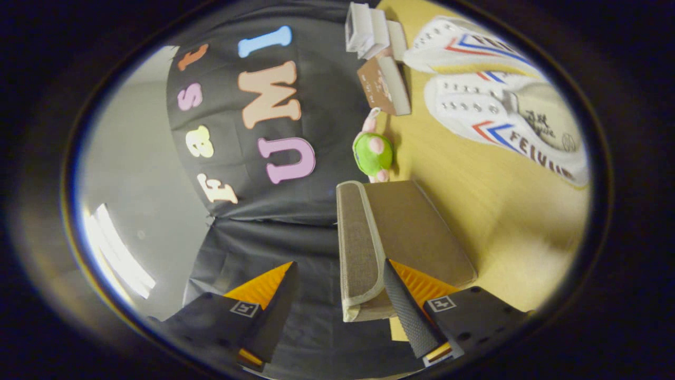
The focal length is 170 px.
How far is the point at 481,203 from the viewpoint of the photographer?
16.6cm

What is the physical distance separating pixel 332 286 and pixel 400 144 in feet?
2.549

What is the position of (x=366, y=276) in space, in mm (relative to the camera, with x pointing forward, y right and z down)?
(166, 27, 97)

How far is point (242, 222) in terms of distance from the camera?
1.173 m

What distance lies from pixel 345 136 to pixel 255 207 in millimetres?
843

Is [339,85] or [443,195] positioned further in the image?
[339,85]

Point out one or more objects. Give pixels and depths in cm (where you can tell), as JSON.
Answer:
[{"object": "brown book", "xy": [383, 87], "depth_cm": 30.6}, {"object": "brown fabric storage box", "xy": [416, 231], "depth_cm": 22.0}, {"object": "wooden table", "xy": [490, 211]}, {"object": "small white box", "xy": [364, 26]}]

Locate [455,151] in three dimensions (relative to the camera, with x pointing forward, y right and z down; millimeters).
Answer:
(212, 173, -79)

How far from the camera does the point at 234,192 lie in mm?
1071

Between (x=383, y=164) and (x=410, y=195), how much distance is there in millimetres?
175

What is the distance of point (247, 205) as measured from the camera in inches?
45.25

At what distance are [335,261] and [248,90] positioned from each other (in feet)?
3.752

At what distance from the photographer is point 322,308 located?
0.650 meters

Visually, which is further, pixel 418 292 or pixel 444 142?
pixel 444 142

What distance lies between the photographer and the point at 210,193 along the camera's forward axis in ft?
3.555

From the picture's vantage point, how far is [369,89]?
0.415 m

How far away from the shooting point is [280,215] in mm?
1174

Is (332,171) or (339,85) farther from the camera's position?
(332,171)
